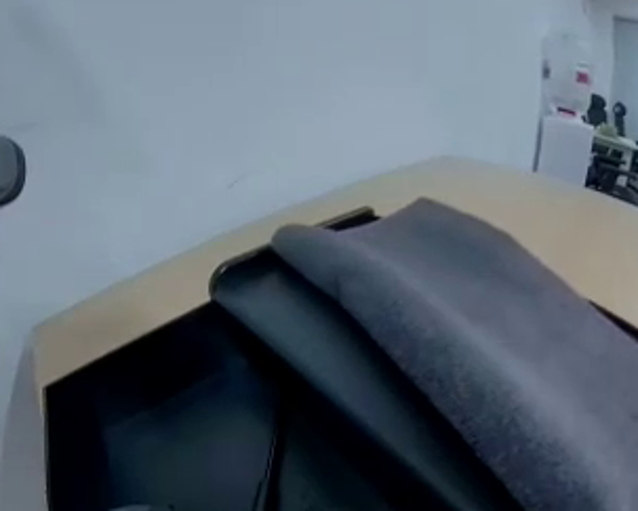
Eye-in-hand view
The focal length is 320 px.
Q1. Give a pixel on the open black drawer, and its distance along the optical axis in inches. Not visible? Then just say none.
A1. (123,417), 6.0 inches

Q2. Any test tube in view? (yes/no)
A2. no

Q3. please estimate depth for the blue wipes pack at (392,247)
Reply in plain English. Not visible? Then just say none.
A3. none

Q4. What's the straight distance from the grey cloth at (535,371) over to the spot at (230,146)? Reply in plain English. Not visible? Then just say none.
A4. Looks like 17.6 inches.

